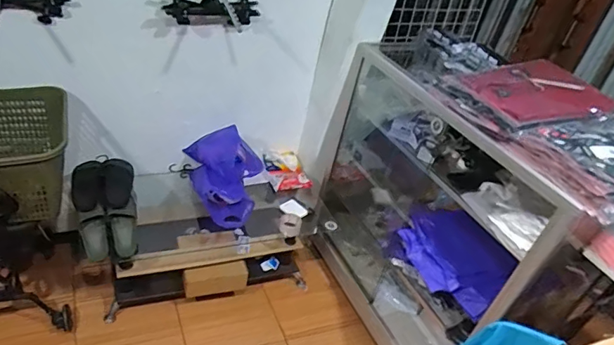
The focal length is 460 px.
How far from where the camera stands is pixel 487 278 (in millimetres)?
1429

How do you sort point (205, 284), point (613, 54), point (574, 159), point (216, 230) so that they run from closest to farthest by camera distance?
1. point (574, 159)
2. point (205, 284)
3. point (216, 230)
4. point (613, 54)

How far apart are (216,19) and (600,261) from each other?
1.359 metres

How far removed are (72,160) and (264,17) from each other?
927 millimetres

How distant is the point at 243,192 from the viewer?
1.804 metres

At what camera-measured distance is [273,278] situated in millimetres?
2039

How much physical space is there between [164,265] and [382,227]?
95.1 centimetres

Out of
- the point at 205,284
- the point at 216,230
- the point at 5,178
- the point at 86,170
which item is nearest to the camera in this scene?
the point at 5,178

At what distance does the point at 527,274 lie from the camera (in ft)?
4.025

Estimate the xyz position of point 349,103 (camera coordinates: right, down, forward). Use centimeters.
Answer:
(17.0, -28.6, 195.3)

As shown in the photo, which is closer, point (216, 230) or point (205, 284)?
point (205, 284)

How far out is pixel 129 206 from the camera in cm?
163.4

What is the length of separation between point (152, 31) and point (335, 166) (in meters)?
1.030

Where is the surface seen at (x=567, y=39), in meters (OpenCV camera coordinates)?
(1.289, -0.661, 2.470)

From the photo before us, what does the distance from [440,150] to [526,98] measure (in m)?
0.332

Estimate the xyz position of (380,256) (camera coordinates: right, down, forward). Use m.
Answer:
(0.326, 0.380, 2.087)

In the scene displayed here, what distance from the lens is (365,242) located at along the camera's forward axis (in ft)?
7.114

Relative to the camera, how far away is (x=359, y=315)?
1.964 meters

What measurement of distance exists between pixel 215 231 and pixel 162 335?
0.498 m

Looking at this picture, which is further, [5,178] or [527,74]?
[527,74]

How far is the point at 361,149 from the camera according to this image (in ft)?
7.592

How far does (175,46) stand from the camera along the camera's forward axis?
5.275ft

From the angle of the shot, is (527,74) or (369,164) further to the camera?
(369,164)
